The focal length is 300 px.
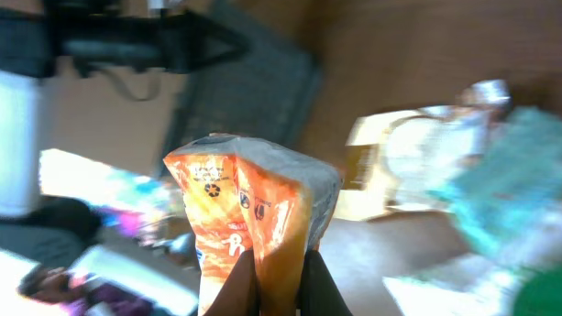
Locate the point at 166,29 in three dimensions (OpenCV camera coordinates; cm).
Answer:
(-12.4, -13.9, 31.9)

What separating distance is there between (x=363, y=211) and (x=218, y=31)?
0.292 m

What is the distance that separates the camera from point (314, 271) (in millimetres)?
71

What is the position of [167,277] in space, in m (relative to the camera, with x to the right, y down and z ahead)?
(-0.180, 0.190, 0.465)

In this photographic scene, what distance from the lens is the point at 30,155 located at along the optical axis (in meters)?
0.348

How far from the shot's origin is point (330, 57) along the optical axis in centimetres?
68.9

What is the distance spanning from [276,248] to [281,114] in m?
0.629

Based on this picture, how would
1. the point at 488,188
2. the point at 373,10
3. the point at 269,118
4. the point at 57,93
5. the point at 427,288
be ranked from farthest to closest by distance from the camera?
1. the point at 269,118
2. the point at 373,10
3. the point at 57,93
4. the point at 427,288
5. the point at 488,188

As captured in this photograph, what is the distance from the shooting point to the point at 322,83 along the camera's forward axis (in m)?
0.686

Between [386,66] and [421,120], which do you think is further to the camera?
[386,66]

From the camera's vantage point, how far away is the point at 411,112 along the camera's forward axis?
0.396 m

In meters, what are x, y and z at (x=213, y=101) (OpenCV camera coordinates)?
(-0.143, -0.120, 0.625)

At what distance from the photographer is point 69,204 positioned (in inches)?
16.53

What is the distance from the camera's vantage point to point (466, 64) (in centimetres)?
36.2

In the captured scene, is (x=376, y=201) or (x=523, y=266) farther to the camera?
(x=376, y=201)

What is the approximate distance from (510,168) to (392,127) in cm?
18.6

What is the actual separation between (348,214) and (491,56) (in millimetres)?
264

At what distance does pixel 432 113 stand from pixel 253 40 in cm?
39.7

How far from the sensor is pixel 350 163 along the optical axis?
1.511ft

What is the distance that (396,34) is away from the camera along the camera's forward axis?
0.501 meters

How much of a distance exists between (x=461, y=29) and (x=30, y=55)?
507 millimetres

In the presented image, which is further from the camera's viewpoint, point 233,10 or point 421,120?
point 233,10

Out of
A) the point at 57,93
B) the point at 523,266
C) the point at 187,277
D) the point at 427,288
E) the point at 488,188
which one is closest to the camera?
the point at 523,266
